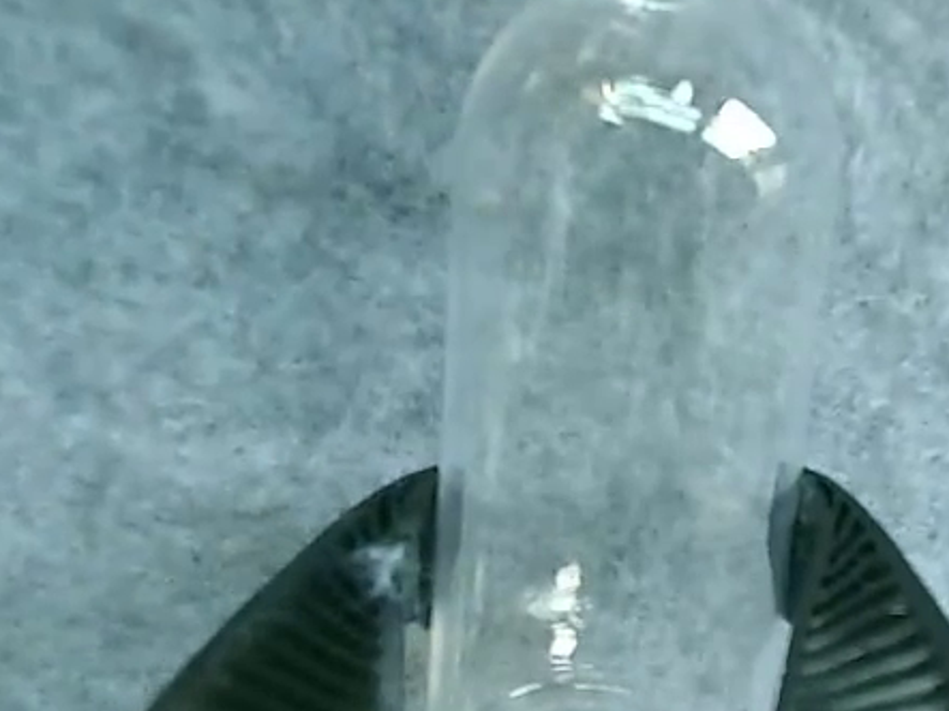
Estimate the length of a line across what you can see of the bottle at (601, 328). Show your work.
Real span ~ 5.0 cm
Edges: (448, 322), (814, 337)
Apparent span = sqrt((814 - 448)**2 + (337 - 322)**2) = 366 px
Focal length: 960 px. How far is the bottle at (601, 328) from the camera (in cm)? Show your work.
Depth = focal length * real span / apparent span = 960 * 5.0 / 366 = 13.1 cm
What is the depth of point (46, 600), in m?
0.13
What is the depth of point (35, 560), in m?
0.13
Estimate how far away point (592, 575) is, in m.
0.13
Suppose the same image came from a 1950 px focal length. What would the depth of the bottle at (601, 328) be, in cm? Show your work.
Depth = focal length * real span / apparent span = 1950 * 5.0 / 366 = 26.6 cm
